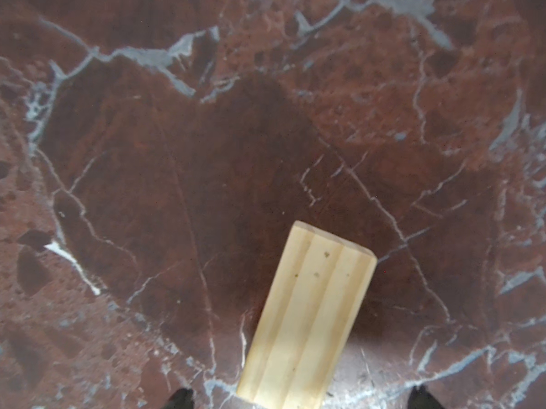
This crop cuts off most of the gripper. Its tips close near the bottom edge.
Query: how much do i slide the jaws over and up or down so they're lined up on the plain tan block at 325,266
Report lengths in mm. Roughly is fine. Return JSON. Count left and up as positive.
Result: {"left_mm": -10, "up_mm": 32}
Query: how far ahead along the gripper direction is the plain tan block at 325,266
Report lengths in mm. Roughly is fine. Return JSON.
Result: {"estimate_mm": 22}
